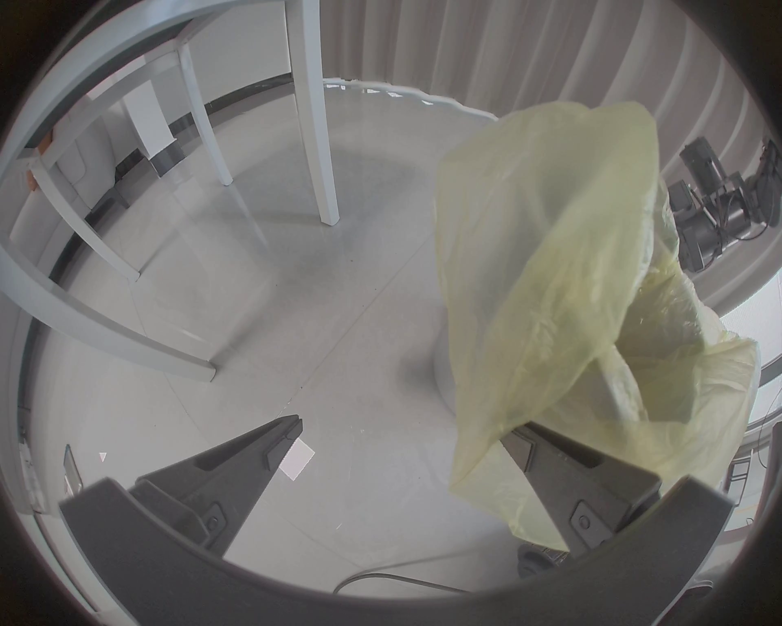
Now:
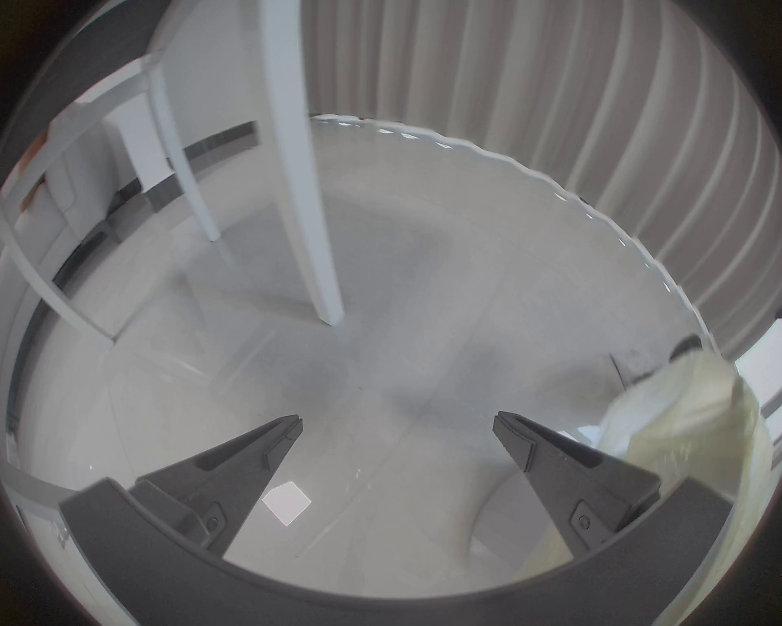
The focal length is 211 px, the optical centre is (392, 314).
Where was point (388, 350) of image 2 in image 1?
[372, 239]
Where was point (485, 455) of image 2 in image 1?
[446, 307]
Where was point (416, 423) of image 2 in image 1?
[392, 282]
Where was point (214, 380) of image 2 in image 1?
[239, 271]
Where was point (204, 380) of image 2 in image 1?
[231, 272]
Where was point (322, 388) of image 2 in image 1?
[324, 263]
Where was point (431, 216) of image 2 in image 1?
[408, 157]
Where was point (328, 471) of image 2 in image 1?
[328, 315]
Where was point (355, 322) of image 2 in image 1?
[348, 224]
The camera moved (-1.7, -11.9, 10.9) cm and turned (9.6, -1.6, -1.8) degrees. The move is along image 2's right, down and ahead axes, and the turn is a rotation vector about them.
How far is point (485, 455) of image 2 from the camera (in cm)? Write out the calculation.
Match in image 1: (446, 307)
Lens distortion: too large to triangulate
Depth by eye ≈ 20.8 cm
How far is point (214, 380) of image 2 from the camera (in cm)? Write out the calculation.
Match in image 1: (239, 271)
Lens distortion: too large to triangulate
Depth by eye ≈ 22.4 cm
